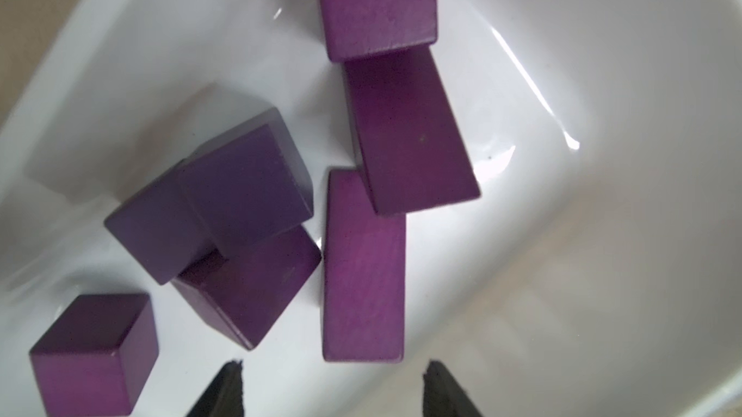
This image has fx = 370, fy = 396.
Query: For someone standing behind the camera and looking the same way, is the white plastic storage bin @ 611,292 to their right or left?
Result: right
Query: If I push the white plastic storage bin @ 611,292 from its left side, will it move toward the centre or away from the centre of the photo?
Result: away from the centre
